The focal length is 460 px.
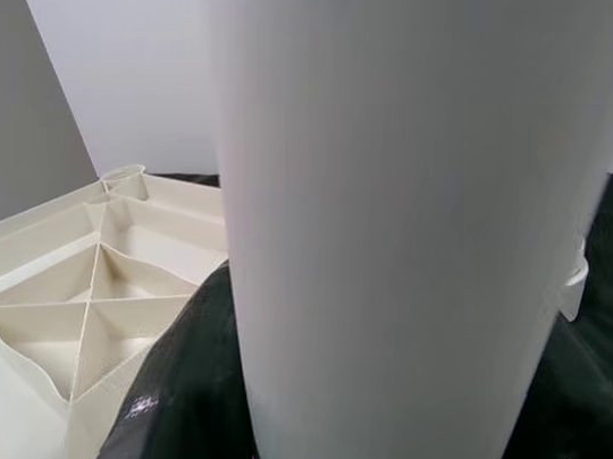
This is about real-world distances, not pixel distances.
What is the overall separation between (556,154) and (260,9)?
0.107ft

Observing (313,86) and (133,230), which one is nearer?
(313,86)

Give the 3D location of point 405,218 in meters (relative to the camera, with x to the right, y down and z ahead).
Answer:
(0.010, -0.001, 0.046)

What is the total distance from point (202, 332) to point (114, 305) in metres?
0.231

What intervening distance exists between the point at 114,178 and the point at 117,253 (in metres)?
0.156

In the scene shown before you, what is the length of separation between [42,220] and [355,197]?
41.9 centimetres

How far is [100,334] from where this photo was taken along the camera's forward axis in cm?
27.0

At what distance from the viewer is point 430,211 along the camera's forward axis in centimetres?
4.5

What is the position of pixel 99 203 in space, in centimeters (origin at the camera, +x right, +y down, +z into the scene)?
(-18.6, -2.4, 41.3)

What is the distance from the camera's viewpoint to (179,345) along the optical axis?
6.2 centimetres

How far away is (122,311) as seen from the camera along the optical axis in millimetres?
272

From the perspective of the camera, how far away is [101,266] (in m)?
0.317

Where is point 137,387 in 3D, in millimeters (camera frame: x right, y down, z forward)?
(-22, 20, 60)

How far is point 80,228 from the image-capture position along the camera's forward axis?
41.3 cm

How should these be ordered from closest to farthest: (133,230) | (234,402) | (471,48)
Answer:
1. (471,48)
2. (234,402)
3. (133,230)

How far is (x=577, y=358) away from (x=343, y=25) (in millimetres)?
53

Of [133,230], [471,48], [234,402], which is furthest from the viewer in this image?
[133,230]

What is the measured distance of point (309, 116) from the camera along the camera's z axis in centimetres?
4.4

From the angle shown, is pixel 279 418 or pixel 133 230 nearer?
pixel 279 418

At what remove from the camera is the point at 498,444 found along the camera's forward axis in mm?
59

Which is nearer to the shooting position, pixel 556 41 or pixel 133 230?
pixel 556 41

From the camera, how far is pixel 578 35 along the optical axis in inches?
1.55
